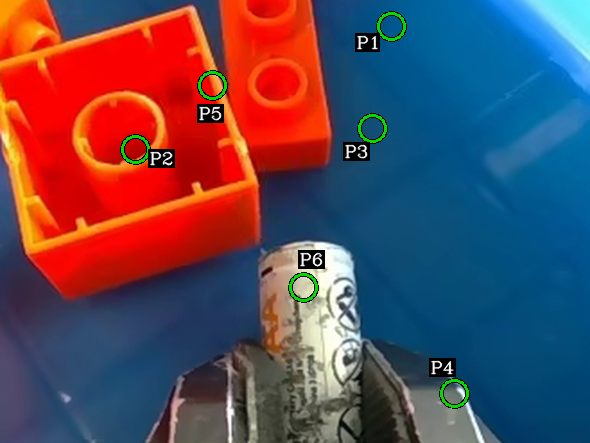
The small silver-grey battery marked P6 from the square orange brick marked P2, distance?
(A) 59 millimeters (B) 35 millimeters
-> B
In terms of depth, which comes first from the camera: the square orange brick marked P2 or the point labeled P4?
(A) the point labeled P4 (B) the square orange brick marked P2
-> A
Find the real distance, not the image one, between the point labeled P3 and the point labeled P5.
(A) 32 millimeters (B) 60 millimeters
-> A
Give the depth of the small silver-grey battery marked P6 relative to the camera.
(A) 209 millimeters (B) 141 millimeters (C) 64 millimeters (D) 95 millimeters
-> D
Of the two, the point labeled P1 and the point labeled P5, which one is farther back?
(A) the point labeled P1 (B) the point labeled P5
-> A
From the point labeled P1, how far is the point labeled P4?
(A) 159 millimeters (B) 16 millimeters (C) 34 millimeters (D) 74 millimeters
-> D
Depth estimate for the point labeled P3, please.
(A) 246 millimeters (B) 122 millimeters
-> B
